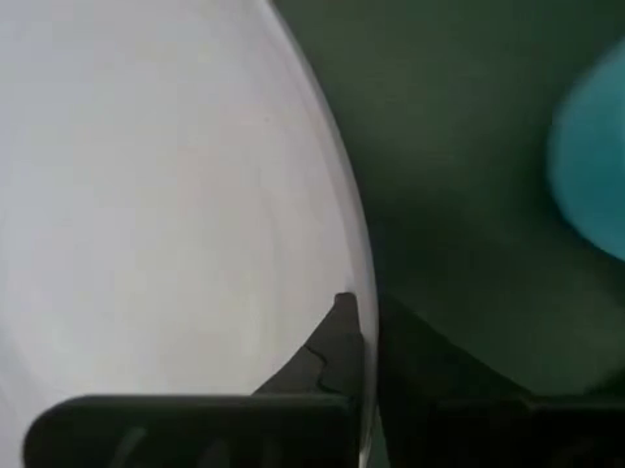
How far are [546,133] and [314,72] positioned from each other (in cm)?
9.9

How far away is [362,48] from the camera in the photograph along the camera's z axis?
182mm

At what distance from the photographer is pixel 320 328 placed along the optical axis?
3.26 inches

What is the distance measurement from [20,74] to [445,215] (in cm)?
17.7

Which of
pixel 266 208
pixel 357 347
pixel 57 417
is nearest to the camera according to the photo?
pixel 57 417

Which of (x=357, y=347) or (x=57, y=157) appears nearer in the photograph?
(x=357, y=347)

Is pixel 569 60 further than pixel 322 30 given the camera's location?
No

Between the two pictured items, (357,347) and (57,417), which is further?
(357,347)

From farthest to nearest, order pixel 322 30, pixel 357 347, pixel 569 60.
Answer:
pixel 322 30, pixel 569 60, pixel 357 347

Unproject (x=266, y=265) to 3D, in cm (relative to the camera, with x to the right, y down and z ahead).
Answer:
(-1.5, 1.0, 13.6)

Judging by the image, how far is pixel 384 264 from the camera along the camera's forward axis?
0.613ft

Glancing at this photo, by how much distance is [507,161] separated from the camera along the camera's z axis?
0.555ft

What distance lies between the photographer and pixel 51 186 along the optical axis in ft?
0.562

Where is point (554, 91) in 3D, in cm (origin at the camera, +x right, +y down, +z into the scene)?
(9.5, -5.6, 16.2)

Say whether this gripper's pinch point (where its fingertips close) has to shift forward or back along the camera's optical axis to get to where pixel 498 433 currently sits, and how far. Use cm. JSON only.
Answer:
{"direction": "back", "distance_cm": 6.7}

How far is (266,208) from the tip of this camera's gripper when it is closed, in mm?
45

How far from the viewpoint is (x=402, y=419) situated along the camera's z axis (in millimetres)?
72

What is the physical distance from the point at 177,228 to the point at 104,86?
5.6cm

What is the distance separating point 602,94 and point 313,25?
0.121 m

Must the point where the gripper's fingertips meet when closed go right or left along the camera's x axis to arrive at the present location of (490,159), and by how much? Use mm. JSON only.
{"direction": "right", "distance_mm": 59}

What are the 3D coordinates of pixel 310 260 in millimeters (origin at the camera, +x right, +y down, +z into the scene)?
(0, 8, 125)

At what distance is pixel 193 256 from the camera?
151 millimetres

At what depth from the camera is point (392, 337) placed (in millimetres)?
80

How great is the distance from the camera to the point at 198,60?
130 millimetres

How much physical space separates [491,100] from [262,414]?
0.555 ft

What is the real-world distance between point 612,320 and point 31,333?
0.243 metres

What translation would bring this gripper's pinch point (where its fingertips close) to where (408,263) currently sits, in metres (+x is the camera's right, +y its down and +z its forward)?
(0.028, -0.007, 0.075)
